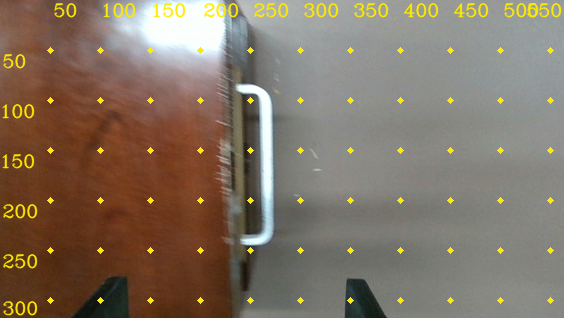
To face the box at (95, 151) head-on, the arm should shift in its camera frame up.
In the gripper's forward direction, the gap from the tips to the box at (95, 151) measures 17.4 cm.
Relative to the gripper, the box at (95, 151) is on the left.
